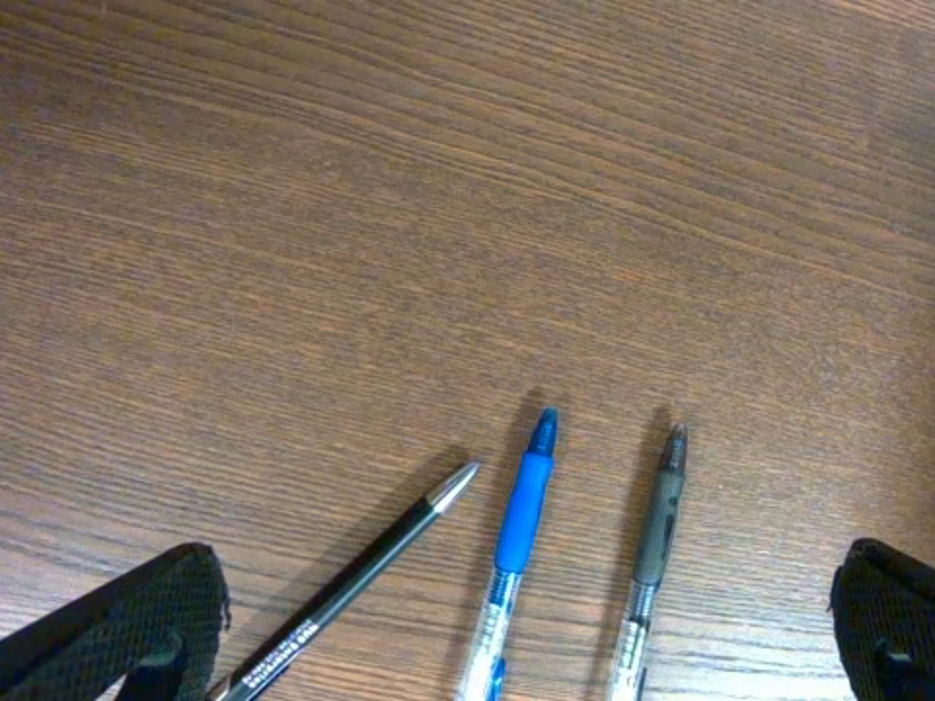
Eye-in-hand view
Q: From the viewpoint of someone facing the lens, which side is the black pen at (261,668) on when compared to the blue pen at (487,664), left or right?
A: right
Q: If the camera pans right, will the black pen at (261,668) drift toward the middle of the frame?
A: no
